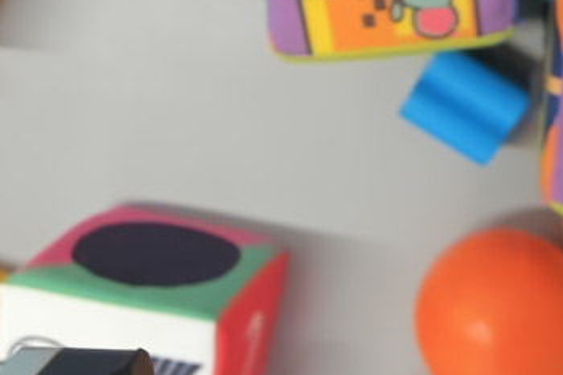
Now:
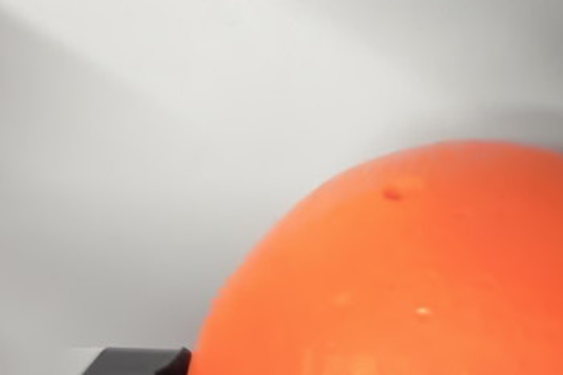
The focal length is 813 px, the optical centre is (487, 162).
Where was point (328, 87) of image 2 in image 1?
[434, 216]
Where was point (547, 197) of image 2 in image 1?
[504, 232]
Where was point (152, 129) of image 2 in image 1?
[382, 253]
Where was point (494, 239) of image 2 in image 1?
[492, 250]
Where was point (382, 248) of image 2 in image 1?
[464, 263]
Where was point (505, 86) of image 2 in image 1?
[492, 192]
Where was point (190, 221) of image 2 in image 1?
[406, 279]
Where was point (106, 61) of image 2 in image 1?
[360, 237]
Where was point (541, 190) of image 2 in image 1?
[502, 231]
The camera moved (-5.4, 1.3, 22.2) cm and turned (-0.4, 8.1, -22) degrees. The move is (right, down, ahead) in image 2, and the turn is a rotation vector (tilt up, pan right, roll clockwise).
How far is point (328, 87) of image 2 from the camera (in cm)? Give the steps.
Match in image 1: (434, 216)
Lens distortion: small
Without the rotation = (434, 216) rotated by (0.4, -8.1, 22) degrees = (304, 165)
Parallax in y = 165 - 87 = 78 px
Pixels from centre = 165 - 162 = 3 px
Depth = (focal length * move down - pixels from centre * move ahead) / parallax = (813 * 1.3 - 3 * 22.2) / 78 = (1056.9 - 66.6) / 78 = 990.3 / 78 = 12.7 cm
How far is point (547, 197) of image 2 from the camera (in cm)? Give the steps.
Match in image 1: (504, 232)
Lens distortion: small
Without the rotation = (504, 232) rotated by (0.4, -8.1, 22) degrees = (365, 206)
Parallax in x = 365 - 547 = -182 px
Pixels from centre = 365 - 487 = -122 px
Depth = (focal length * move right - pixels from centre * move ahead) / parallax = (813 * (-5.4) - (-122) * 22.2) / (-182) = (-4390.2 - (-2708.4)) / (-182) = -1681.8 / (-182) = 9.2 cm
